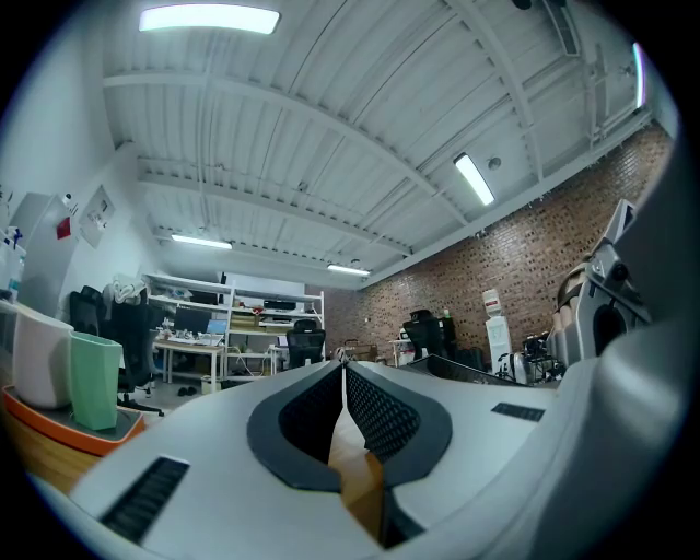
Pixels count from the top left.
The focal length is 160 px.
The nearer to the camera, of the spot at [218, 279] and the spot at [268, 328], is the spot at [268, 328].
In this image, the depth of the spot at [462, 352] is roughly 270 cm.
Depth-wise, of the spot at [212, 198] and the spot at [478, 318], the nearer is the spot at [212, 198].
